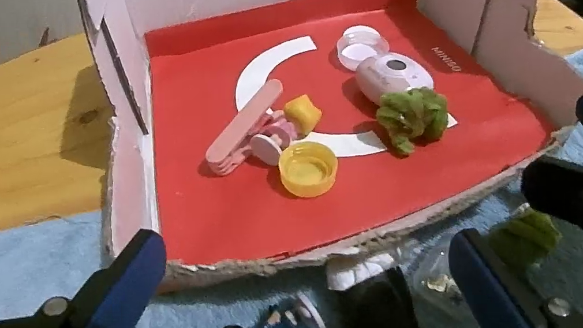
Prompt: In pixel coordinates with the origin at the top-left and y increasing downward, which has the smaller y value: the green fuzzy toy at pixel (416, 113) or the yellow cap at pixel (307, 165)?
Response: the green fuzzy toy

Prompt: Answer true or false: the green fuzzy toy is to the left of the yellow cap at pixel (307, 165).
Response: false

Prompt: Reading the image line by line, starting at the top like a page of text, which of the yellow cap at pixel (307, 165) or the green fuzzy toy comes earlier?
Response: the green fuzzy toy

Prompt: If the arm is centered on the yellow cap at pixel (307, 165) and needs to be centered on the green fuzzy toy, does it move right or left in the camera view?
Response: right

